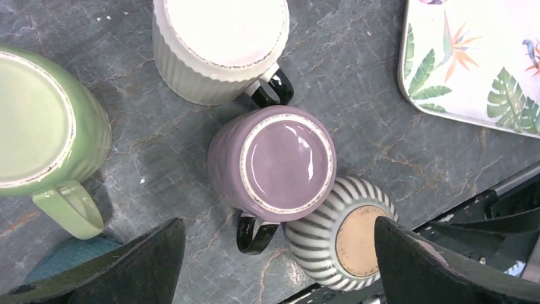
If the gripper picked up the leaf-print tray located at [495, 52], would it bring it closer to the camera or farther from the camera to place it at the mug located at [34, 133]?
closer

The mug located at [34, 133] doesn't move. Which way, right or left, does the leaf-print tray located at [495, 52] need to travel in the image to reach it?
left

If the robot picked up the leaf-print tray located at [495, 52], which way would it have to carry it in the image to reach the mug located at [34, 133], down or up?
down

